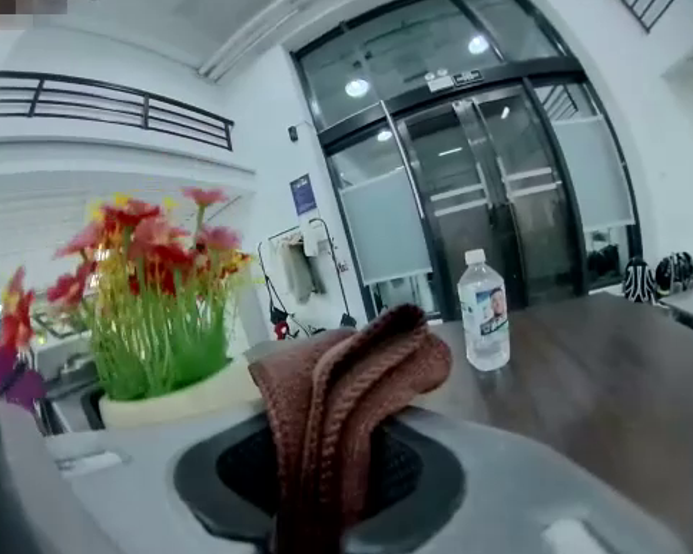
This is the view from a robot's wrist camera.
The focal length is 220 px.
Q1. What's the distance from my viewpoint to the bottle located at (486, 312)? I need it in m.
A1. 0.31 metres

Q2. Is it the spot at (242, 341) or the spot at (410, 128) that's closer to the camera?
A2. the spot at (410, 128)

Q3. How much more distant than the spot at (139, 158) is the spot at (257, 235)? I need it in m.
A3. 1.50 metres

